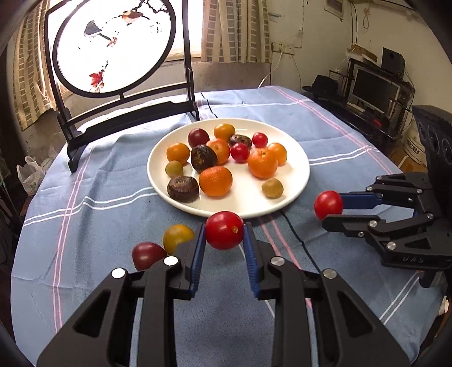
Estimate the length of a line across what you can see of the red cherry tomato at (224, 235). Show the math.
True span ≈ 2.8 cm
Opposite edges: (224, 211), (224, 250)
Span in the image = 250 - 211 = 39 px
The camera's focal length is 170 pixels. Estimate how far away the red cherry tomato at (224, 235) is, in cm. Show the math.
Distance from the camera = focal length * true span / span in the image = 170 * 2.8 / 39 = 12.2 cm
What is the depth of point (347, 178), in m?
0.269
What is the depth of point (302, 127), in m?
0.405
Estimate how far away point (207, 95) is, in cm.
57.7
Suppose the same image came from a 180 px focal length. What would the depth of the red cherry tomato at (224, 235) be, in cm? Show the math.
Distance from the camera = focal length * true span / span in the image = 180 * 2.8 / 39 = 12.9 cm
